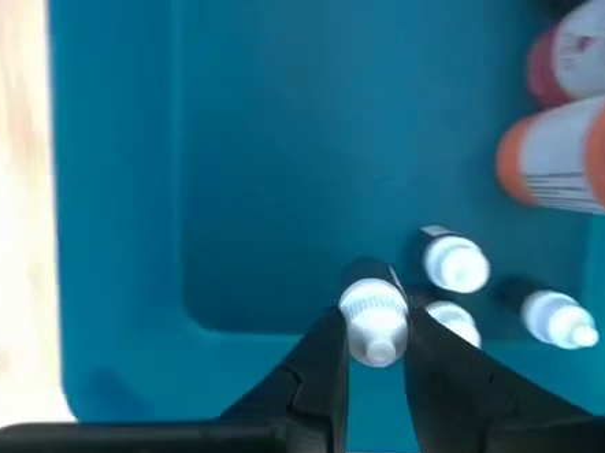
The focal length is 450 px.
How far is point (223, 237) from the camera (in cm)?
17.8
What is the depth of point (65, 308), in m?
0.112
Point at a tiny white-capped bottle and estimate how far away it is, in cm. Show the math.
Location: (374, 307)
Edges: (346, 319), (407, 304)
Apparent size = √((407 − 346)² + (319 − 304)²) = 63 px
Actual size ≈ 1.4 cm
Distance = focal length × actual size ÷ apparent size = 450 × 1.4 ÷ 63 = 10.0 cm
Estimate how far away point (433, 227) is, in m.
0.177
